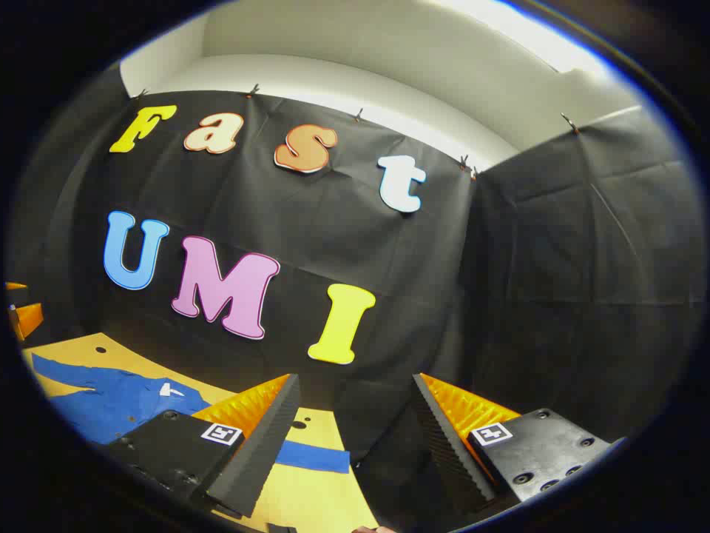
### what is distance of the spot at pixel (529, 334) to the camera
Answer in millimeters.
Approximately 446mm.

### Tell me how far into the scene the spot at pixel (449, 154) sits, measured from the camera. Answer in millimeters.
Somewhere near 776mm.

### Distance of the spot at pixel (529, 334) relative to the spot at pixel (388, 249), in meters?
My estimate is 0.520m.

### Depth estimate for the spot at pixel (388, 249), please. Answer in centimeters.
About 76.9cm from the camera.

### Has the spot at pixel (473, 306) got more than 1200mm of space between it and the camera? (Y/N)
N

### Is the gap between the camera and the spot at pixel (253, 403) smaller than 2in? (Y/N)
N

